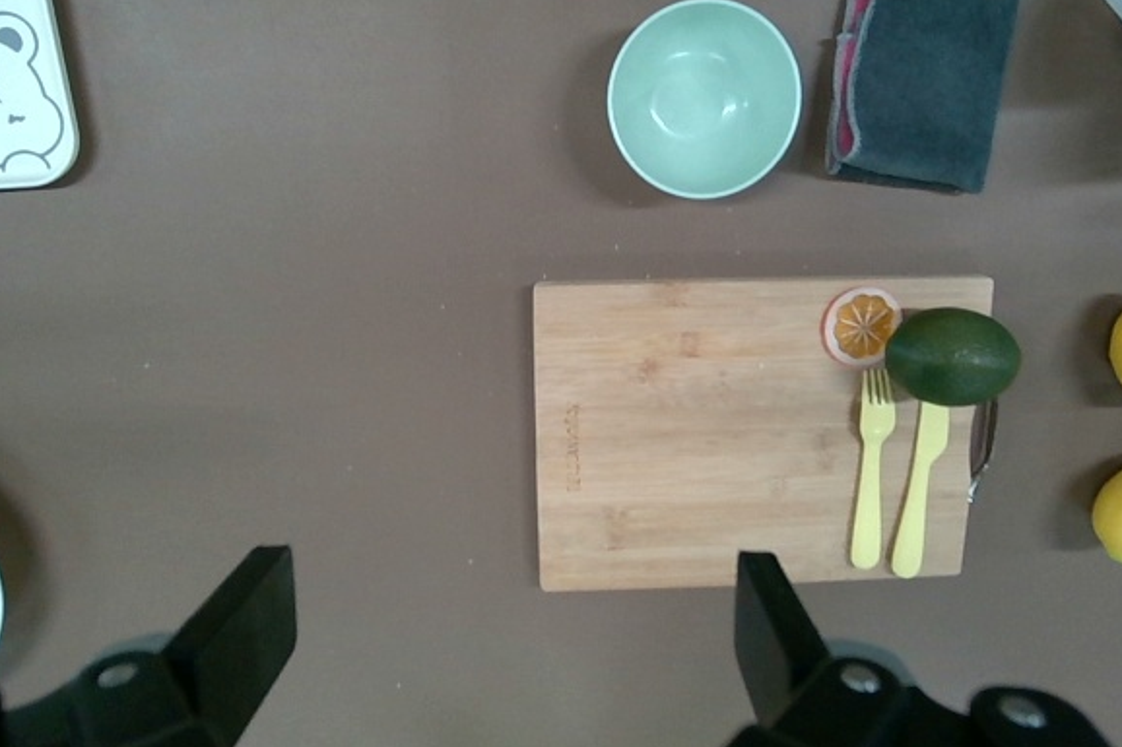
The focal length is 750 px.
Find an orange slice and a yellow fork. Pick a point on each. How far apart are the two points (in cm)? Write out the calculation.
Orange slice: at (862, 321), depth: about 52.9 cm
Yellow fork: at (874, 385), depth: about 53.8 cm
Difference in the image plane: about 4.8 cm
Depth difference = 53.8 - 52.9 = 0.9 cm
Distance = sqrt(difference in the image plane^2 + depth difference^2) = sqrt(4.8^2 + 0.9^2) = 4.9 cm
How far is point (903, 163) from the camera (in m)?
0.492
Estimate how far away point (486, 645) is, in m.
0.592
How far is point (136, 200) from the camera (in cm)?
51.2
